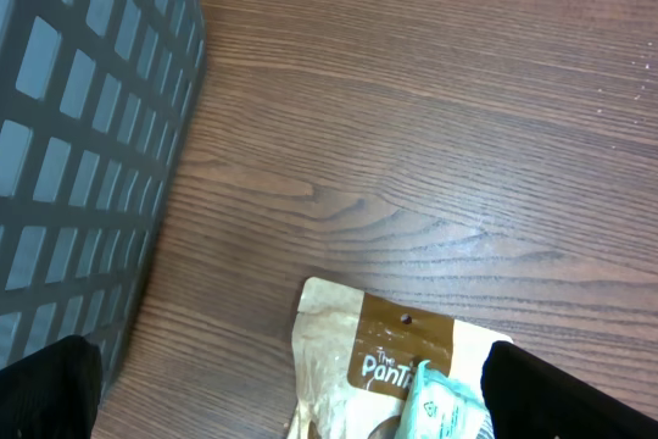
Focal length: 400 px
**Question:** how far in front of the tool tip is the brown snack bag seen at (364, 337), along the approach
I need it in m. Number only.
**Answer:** 0.141

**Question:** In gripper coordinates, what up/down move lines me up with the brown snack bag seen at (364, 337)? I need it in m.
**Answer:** down by 0.122

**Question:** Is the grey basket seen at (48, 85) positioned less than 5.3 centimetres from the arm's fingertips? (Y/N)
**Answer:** N.

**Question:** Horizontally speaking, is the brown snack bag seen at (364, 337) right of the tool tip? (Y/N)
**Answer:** Y.

